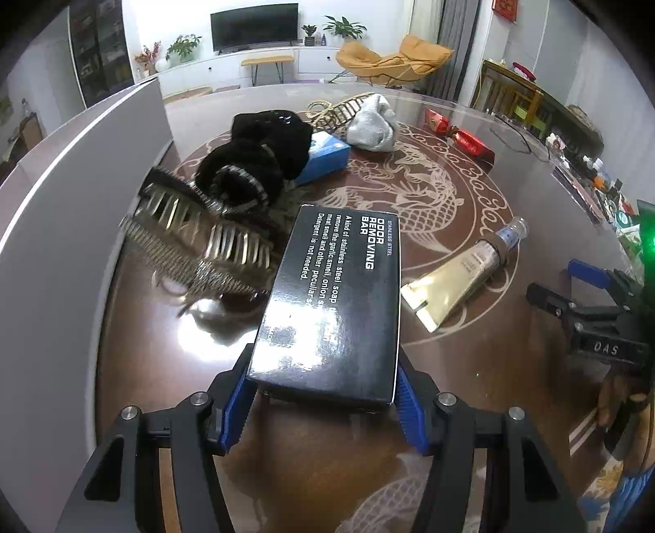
Prompt: Need to know the nearer one: the gold tube at pixel (455,273) or the blue carton at pixel (325,158). Use a full sentence.
Response: Weighing the gold tube at pixel (455,273) against the blue carton at pixel (325,158) for camera distance, the nearer is the gold tube.

Prompt: Taking 0.09 meters as the threshold, is the table at pixel (471,361) beyond it from the camera? Write 1 for yes and 0 for no.
Response: 1

Prompt: From the camera, how far is the red foil packet at pixel (463,139)? I need it in meters. Use a full sentence.
Response: In camera coordinates, the red foil packet at pixel (463,139) has a depth of 0.284 meters.

Prompt: Please tell me the depth of the grey cloth at pixel (374,123) as seen from the camera. I need it in meters. Use a full sentence.
Response: The estimated depth of the grey cloth at pixel (374,123) from the camera is 0.219 meters.

Prompt: Which is closest to the camera between the black box at pixel (333,300) and the spot at pixel (500,177)? Use a full sentence.
Response: Of the black box at pixel (333,300) and the spot at pixel (500,177), nearest the camera position is the black box at pixel (333,300).

Prompt: Depth check: which is nearer the camera, the spot at pixel (231,352) or the spot at pixel (378,209)? Use a full sentence.
Response: Comparing the spot at pixel (231,352) and the spot at pixel (378,209), the smaller distance from the camera belongs to the spot at pixel (231,352).

